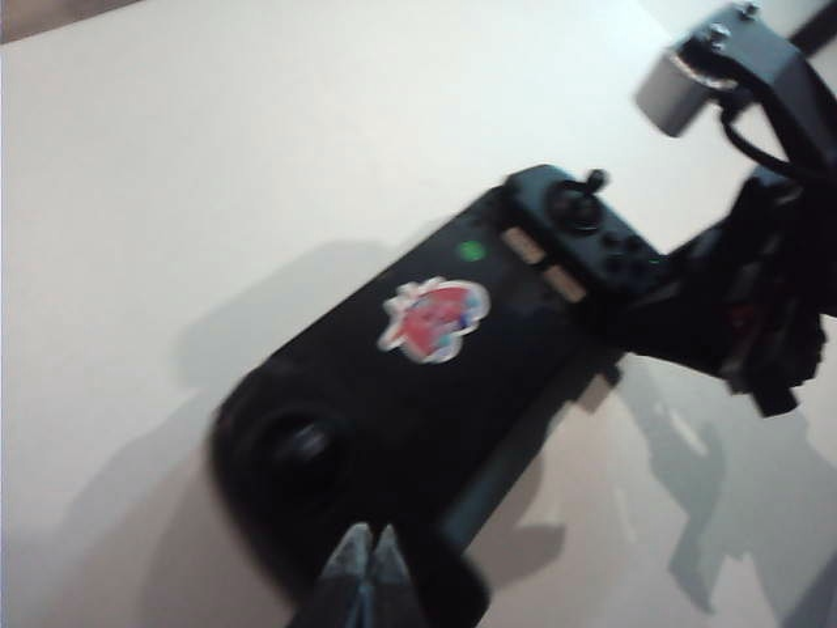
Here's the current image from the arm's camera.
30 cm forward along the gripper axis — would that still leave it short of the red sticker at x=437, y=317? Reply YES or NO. NO
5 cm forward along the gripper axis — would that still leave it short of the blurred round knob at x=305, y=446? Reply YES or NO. YES
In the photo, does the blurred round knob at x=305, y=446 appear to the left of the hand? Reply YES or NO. YES
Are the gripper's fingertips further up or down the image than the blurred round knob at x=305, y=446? Down
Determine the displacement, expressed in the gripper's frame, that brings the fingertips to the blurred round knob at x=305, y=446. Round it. Left: 3 cm, down: 4 cm and forward: 8 cm
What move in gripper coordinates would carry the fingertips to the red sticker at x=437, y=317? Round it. Right: 1 cm, down: 4 cm and forward: 14 cm
